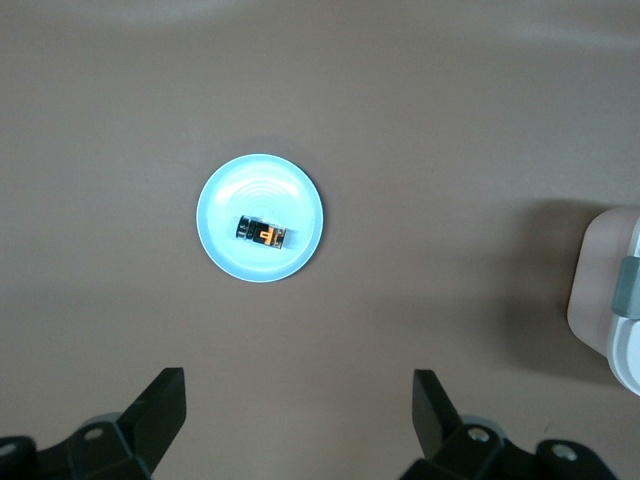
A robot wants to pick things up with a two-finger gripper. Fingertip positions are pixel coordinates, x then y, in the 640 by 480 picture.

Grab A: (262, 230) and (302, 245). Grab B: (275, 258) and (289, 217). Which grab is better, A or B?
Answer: B

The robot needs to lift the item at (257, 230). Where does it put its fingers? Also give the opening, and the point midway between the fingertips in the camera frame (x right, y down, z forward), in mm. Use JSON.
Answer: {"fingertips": [[258, 247], [269, 215]], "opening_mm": 50, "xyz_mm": [-87, -18, 570]}

